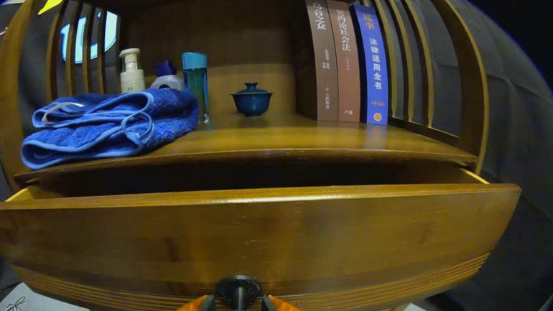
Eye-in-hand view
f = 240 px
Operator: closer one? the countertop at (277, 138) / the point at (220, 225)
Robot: the point at (220, 225)
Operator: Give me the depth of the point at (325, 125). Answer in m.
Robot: 0.316 metres
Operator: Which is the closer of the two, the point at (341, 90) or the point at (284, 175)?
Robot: the point at (284, 175)
